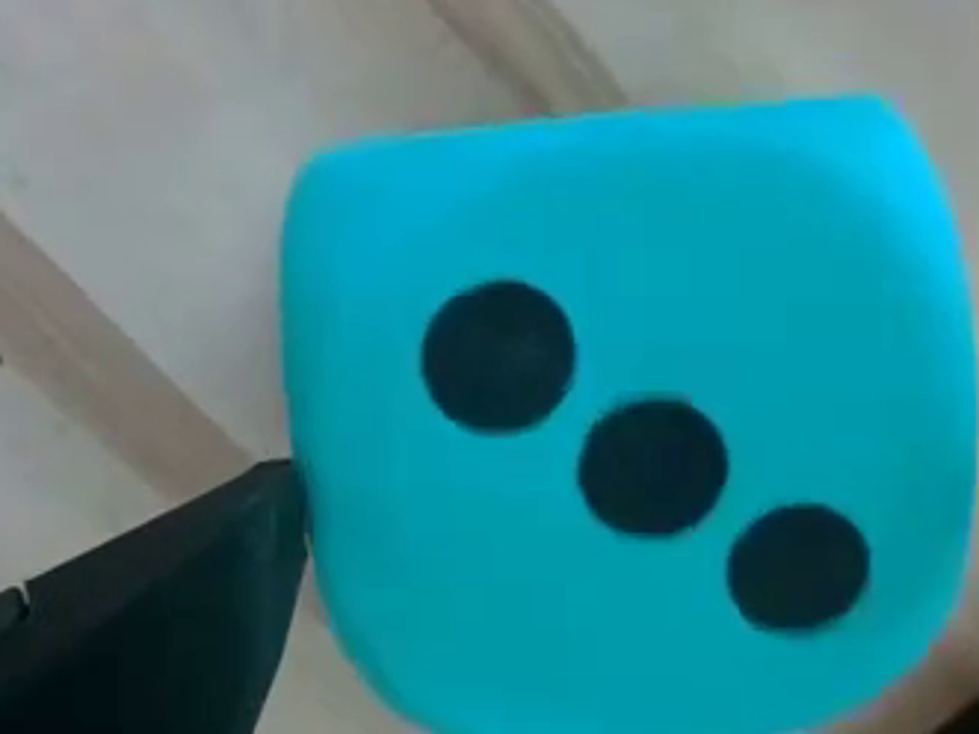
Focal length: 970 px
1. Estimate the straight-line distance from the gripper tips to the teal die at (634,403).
Around 14 millimeters, I'd say.
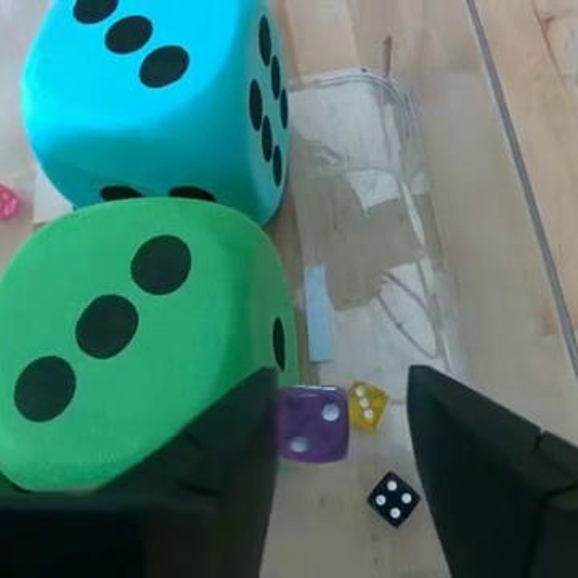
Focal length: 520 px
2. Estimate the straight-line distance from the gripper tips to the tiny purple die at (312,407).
Around 15 millimeters, I'd say.
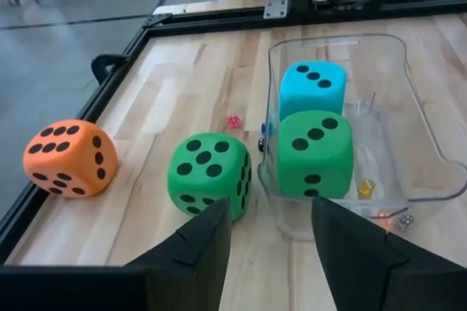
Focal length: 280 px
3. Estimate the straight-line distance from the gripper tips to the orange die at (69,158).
Around 319 millimeters, I'd say.
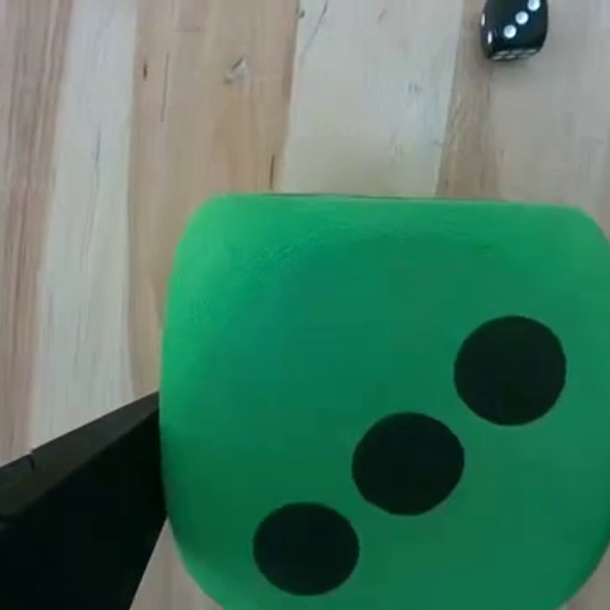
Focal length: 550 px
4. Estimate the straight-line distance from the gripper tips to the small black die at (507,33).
Around 97 millimeters, I'd say.
